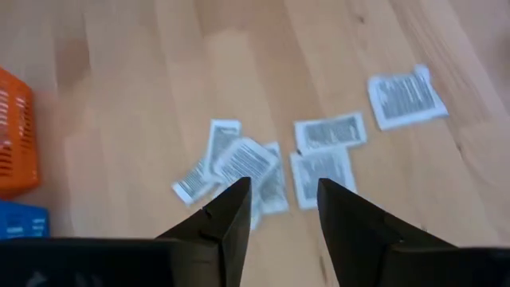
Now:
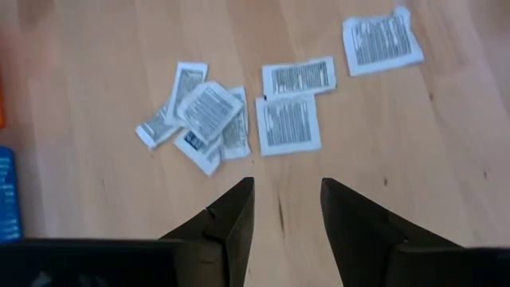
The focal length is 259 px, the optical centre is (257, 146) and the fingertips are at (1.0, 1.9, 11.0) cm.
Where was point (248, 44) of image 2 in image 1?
[279, 102]
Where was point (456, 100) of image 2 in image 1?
[485, 151]
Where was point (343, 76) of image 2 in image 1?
[372, 130]
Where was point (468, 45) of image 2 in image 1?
[488, 98]
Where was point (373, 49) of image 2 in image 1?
[398, 104]
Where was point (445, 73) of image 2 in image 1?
[470, 125]
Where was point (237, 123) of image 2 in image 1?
[273, 178]
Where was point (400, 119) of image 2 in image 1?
[432, 170]
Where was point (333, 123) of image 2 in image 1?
[368, 176]
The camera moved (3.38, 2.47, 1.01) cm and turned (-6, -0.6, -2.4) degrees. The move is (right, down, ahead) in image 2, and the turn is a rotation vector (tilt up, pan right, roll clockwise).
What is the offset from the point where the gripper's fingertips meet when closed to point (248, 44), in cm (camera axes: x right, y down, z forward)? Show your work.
In image 1: (279, 102)
Lens distortion: small
Without the rotation = (279, 102) rotated by (6, 0.6, 2.4) degrees = (285, 74)
Shift in x = 285 - 248 = 37 px
Pixels from centre = 285 - 257 = 28 px
Depth = (focal length * move right - pixels from centre * move ahead) / shift = (259 * 3.38 - 28 * 1.01) / 37 = (875.42 - 28.28) / 37 = 847.14 / 37 = 22.9 cm
Right of the camera = (x - centre x) * depth / focal length = (248 - 257) * 22.9 / 259 = -0.8 cm
Down from the camera = (y - centre y) * depth / focal length = (44 - 146) * 22.9 / 259 = -9.0 cm
From the fingertips = (right, down, depth) - fingertips = (-0.8, -9.0, 22.9) - (1.0, 1.9, 11.0) = (-1.8, -10.9, 11.9) cm
Is that point where the fingertips would close? no
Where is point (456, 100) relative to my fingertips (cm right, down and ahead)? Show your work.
In image 1: (485, 151)
Lens distortion: small
Without the rotation = (485, 151) rotated by (6, 0.6, 2.4) degrees = (490, 133)
Shift in x = 490 - 456 = 34 px
Pixels from centre = 490 - 257 = 233 px
Depth = (focal length * move right - pixels from centre * move ahead) / shift = (259 * 3.38 - 233 * 1.01) / 34 = (875.42 - 235.33) / 34 = 640.09 / 34 = 18.8 cm
Right of the camera ≈ 14.7 cm
Down from the camera ≈ -3.3 cm
From the fingertips = (right, down, depth) - fingertips = (14.7, -3.3, 18.8) - (1.0, 1.9, 11.0) = (13.7, -5.2, 7.8) cm
Is that point where the fingertips would close? no
